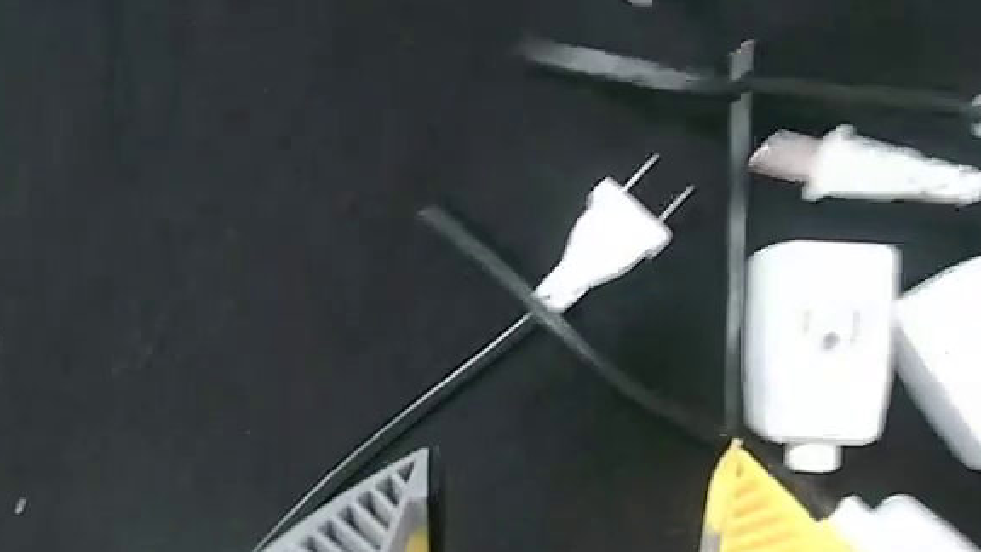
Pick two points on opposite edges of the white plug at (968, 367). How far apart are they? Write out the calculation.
Actual span: about 5.1 cm
Edges: (968, 261), (968, 465)
Span in the image = 465 - 261 = 204 px
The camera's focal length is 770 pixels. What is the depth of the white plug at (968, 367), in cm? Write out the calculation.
Depth = focal length * actual span / span in the image = 770 * 5.1 / 204 = 19.2 cm
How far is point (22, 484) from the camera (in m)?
0.215
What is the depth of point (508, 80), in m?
0.223
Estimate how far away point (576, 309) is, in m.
0.213
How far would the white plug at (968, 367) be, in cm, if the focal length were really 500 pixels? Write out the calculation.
Depth = focal length * actual span / span in the image = 500 * 5.1 / 204 = 12.5 cm
